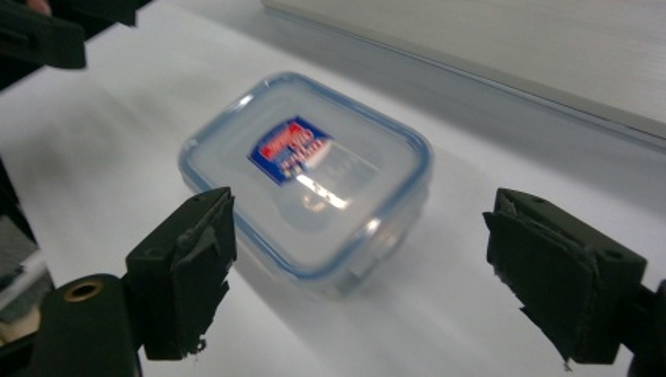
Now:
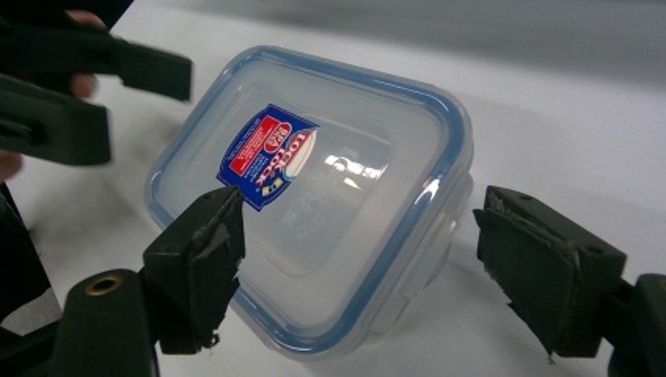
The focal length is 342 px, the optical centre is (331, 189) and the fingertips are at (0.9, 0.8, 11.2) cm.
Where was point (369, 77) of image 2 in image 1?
[371, 113]
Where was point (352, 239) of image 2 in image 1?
[343, 216]
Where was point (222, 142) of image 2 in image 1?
[254, 133]
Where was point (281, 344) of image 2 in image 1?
[282, 270]
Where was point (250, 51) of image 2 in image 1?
[286, 73]
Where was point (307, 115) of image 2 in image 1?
[324, 129]
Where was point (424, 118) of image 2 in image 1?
[405, 149]
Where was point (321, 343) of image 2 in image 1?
[312, 273]
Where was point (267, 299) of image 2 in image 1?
[276, 242]
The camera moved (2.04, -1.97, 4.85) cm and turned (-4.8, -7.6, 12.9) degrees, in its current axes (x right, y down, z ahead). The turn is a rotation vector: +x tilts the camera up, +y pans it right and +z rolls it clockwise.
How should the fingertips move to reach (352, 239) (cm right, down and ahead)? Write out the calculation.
Same point in image 1: (343, 216)
Lens distortion: small
With the camera's turn undone = (343, 216) rotated by (4.8, 7.6, -12.9) degrees = (391, 179)
Disparity in y = 179 − 239 = -60 px
Pixels from centre = 179 − 189 = -10 px
Depth = (focal length × move down − pixels from centre × move ahead) / disparity = (342 × (-1.97) − (-10) × 4.85) / (-60) = (-673.74 − (-48.5)) / (-60) = -625.24 / (-60) = 10.4 cm
Right of the camera = (x − centre x) × depth / focal length = (352 − 331) × 10.4 / 342 = 0.6 cm
Down from the camera = (y − centre y) × depth / focal length = (239 − 189) × 10.4 / 342 = 1.5 cm
Offset = (right, down, depth) − fingertips = (0.6, 1.5, 10.4) − (0.9, 0.8, 11.2) = (-0.3, 0.7, -0.8) cm
If I closed now, would that point be between the fingertips? yes
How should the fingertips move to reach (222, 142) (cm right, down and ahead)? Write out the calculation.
Same point in image 1: (254, 133)
Lens distortion: small
With the camera's turn undone = (254, 133) rotated by (4.8, 7.6, -12.9) degrees = (286, 119)
Disparity in x = 286 − 222 = 64 px
Pixels from centre = 286 − 331 = -45 px
Depth = (focal length × move right − pixels from centre × move ahead) / disparity = (342 × 2.04 − (-45) × 4.85) / 64 = (697.68 − (-218.25)) / 64 = 915.93 / 64 = 14.3 cm
Right of the camera = (x − centre x) × depth / focal length = (222 − 331) × 14.3 / 342 = -4.6 cm
Down from the camera = (y − centre y) × depth / focal length = (142 − 189) × 14.3 / 342 = -2.0 cm
Offset = (right, down, depth) − fingertips = (-4.6, -2.0, 14.3) − (0.9, 0.8, 11.2) = (-5.5, -2.8, 3.1) cm
If I closed now, would that point be between the fingertips? no
